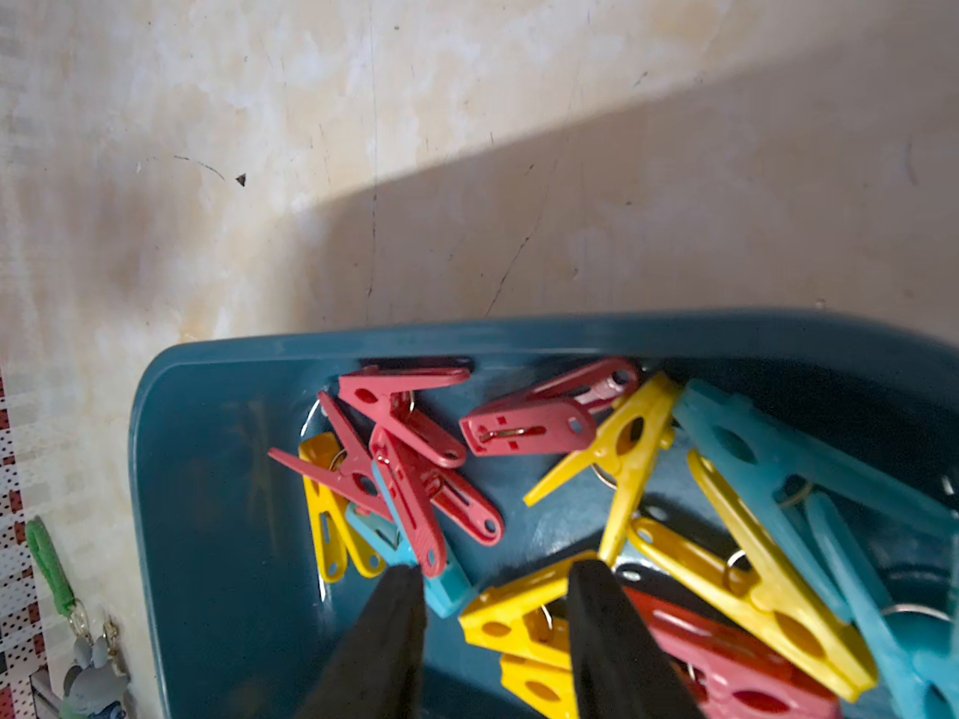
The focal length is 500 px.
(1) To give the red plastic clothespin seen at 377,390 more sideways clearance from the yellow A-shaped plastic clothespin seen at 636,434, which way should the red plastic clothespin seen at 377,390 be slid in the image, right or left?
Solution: Left.
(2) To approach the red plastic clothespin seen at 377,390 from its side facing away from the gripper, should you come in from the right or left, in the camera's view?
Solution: Left.
